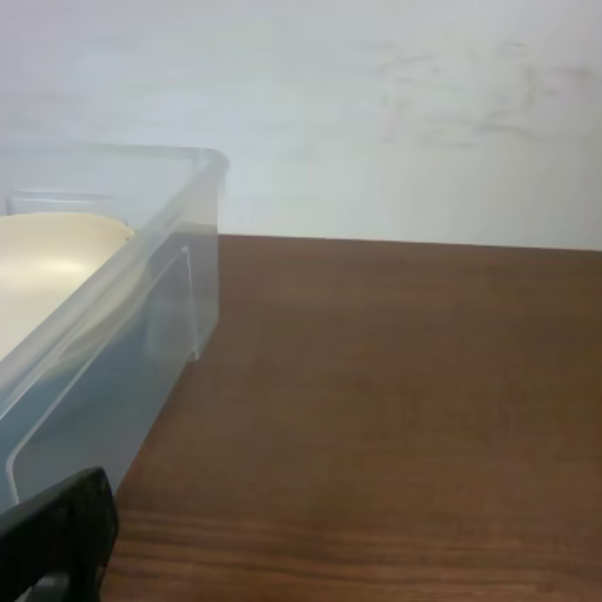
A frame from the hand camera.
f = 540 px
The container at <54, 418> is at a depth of twenty-two centimetres.
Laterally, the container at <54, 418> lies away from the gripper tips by thirteen centimetres left.
